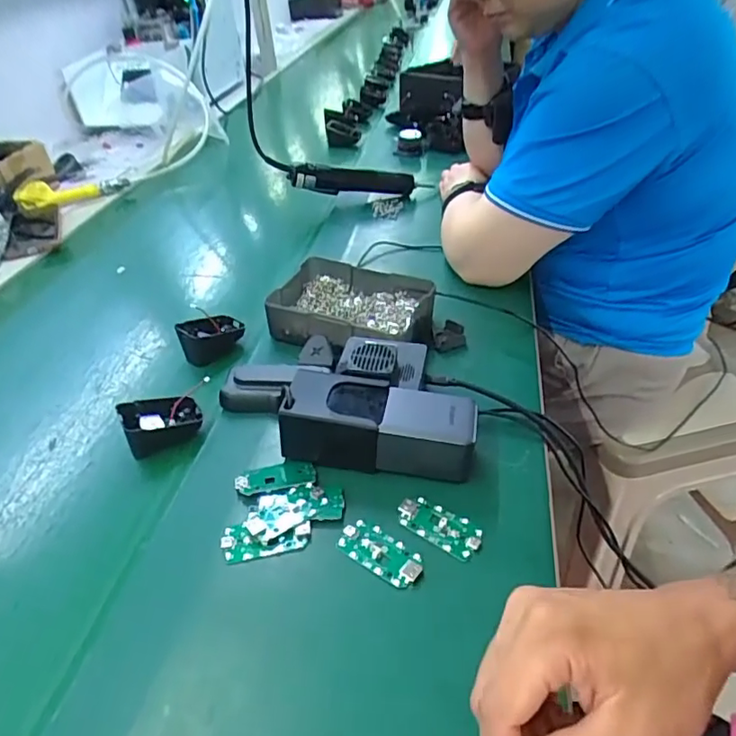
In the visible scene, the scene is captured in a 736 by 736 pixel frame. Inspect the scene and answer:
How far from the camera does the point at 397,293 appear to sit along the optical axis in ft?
2.095

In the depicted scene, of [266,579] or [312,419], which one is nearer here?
[266,579]

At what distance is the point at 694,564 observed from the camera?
1.179 metres

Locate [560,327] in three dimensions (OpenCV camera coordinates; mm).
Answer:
(259, -54, 759)

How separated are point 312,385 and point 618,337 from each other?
0.450 metres

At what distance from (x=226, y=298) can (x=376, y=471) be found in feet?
2.181

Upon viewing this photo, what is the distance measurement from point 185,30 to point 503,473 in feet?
4.759

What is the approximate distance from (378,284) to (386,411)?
0.237 metres

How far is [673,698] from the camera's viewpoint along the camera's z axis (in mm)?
228

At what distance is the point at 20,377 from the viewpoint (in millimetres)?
861

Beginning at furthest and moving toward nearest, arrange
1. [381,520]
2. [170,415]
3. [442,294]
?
[442,294] → [170,415] → [381,520]

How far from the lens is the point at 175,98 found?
1.242 m

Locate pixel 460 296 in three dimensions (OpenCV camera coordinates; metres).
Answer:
(0.104, -0.081, 0.635)

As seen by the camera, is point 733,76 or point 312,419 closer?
point 312,419

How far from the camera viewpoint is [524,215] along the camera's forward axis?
0.608m

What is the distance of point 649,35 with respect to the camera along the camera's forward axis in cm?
54.7

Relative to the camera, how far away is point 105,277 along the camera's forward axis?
0.999 metres

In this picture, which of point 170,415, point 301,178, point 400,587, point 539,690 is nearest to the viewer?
point 539,690

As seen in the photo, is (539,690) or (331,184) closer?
(539,690)

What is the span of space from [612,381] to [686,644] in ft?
1.849

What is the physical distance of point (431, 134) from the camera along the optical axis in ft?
3.588

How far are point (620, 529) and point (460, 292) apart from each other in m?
0.469

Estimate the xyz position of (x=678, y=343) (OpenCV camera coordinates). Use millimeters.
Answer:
(408, -32, 738)
